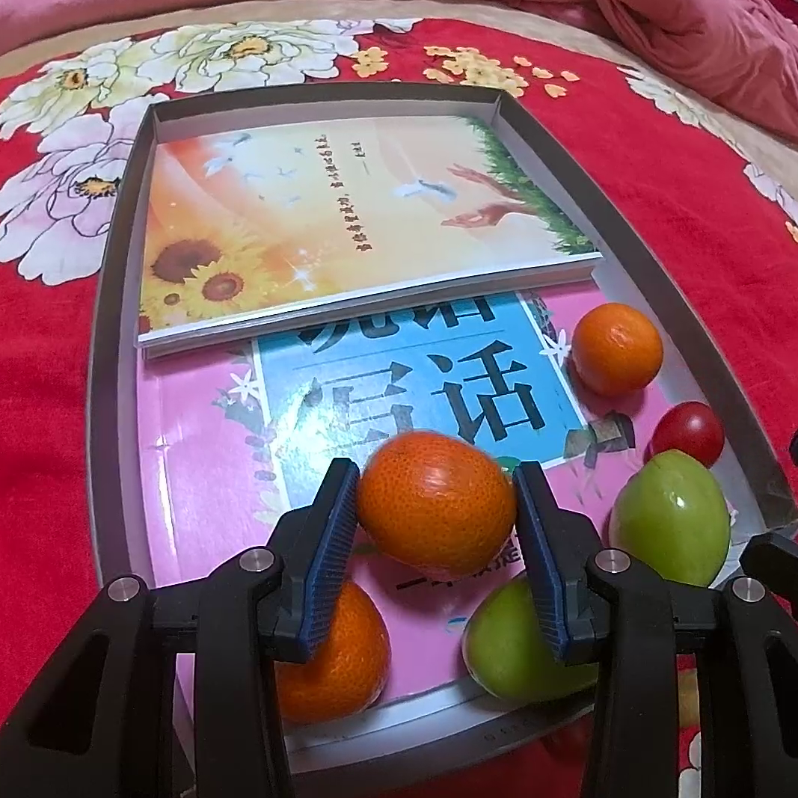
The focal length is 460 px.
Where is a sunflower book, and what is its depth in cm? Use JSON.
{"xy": [272, 227], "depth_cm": 18.4}
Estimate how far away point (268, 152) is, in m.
0.214
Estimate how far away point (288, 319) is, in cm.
15.9
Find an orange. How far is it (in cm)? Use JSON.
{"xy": [434, 501], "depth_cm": 10.0}
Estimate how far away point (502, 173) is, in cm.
24.7
